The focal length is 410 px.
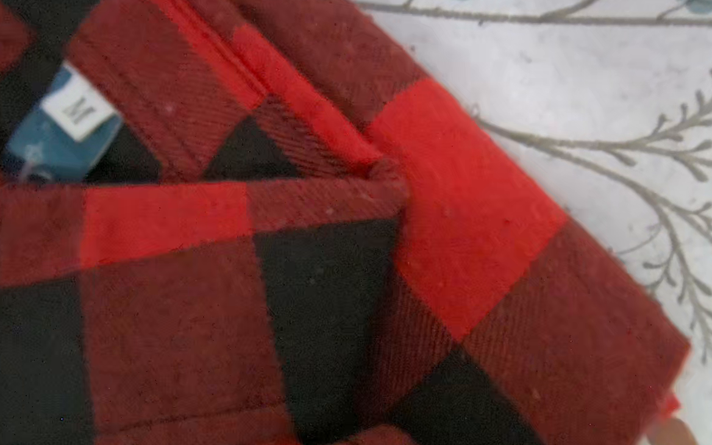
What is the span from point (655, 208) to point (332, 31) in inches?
3.18

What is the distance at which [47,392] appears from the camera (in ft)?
0.258

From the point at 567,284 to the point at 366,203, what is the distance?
0.043m

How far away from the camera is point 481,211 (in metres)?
0.082

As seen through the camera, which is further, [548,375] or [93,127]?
[93,127]

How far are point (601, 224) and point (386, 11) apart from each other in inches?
2.74

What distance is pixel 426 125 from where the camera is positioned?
0.089 m

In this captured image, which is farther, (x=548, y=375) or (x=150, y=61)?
(x=150, y=61)

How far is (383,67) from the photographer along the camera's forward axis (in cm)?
9.4

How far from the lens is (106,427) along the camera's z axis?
77 millimetres

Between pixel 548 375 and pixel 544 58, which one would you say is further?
pixel 544 58

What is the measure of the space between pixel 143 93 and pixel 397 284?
2.53 inches

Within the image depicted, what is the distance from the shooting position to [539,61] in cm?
9.5

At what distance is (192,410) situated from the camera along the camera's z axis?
0.076m

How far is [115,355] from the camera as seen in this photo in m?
0.078

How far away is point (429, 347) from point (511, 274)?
0.070ft

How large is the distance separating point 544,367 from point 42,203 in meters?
0.098

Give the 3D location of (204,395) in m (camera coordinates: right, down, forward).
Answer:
(-0.027, 0.030, 0.076)

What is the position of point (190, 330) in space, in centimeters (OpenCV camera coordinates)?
(-3.0, 1.9, 7.7)

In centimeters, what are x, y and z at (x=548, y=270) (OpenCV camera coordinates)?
(3.9, 0.9, 7.7)

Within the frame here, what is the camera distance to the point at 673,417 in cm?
7.7
